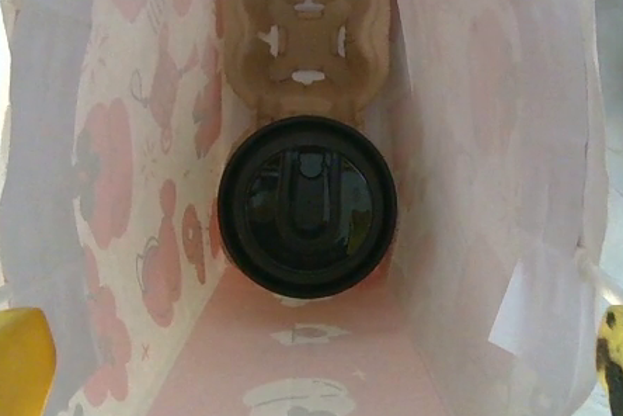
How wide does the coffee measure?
About 8.7 cm.
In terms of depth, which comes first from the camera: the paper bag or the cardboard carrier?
The paper bag.
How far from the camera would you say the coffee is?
About 26.1 cm.
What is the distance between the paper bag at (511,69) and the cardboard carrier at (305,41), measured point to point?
About 21.9 cm.
